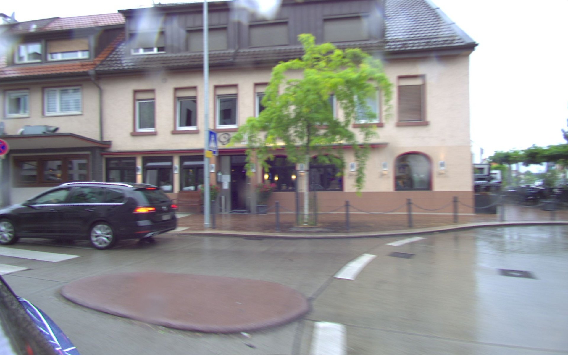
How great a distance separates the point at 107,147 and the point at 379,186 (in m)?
12.5

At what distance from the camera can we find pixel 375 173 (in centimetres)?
1243

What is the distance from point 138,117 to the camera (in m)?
14.0

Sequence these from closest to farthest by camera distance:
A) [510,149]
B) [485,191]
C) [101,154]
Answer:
[485,191] → [101,154] → [510,149]

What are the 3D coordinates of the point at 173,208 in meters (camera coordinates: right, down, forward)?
(-2.59, 0.76, 7.17)

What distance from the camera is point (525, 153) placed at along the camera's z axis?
16183 mm

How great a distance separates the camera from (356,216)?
12340 mm

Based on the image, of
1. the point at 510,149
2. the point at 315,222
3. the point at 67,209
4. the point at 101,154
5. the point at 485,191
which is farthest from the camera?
the point at 510,149

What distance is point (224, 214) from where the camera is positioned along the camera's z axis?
12.4 meters

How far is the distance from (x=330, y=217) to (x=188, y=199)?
625 cm

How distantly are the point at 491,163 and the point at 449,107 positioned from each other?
11.8 m

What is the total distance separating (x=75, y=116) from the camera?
1428 centimetres

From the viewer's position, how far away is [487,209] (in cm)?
1190

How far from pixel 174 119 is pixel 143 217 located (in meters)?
8.26

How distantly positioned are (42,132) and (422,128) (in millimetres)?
17056

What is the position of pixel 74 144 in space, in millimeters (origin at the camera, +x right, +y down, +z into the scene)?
(-9083, -1387, 13074)

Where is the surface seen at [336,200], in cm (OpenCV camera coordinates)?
(241, 101, 1258)

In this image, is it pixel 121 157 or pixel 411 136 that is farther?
pixel 121 157

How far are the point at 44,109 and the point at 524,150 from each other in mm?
24894

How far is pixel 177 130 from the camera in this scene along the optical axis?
13.6 metres

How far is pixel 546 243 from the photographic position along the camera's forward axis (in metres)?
13.1

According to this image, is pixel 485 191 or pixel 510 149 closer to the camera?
pixel 485 191

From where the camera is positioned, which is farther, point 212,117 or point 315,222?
point 212,117
